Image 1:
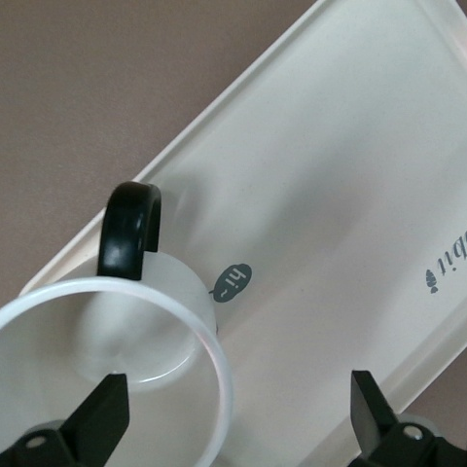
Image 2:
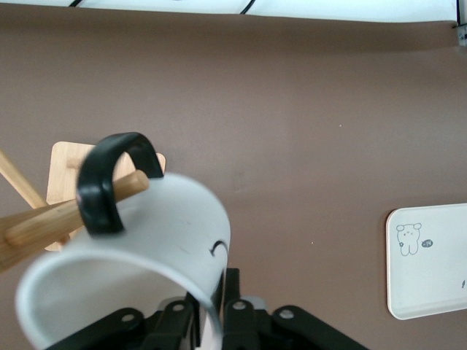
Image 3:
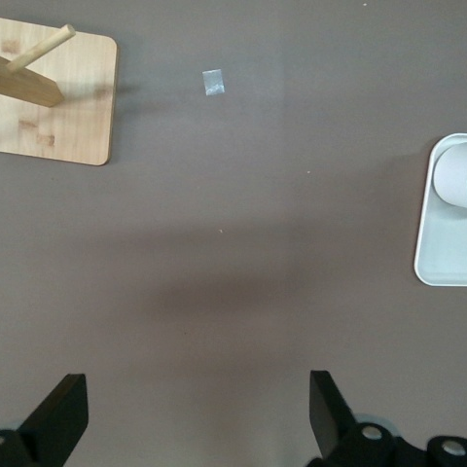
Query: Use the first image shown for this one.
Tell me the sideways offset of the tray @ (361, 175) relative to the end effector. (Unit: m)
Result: Right by 0.069 meters.
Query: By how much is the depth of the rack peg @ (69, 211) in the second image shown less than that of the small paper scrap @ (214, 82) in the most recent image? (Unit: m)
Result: 0.353 meters.
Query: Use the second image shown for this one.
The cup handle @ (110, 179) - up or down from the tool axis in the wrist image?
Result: Up.
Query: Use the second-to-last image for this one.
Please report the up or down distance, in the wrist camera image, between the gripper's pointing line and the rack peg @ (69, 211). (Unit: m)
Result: Up by 0.048 meters.
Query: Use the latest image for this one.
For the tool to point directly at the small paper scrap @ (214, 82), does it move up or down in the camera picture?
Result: Up.
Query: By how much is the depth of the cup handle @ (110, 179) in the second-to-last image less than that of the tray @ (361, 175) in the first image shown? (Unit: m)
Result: 0.127 meters.
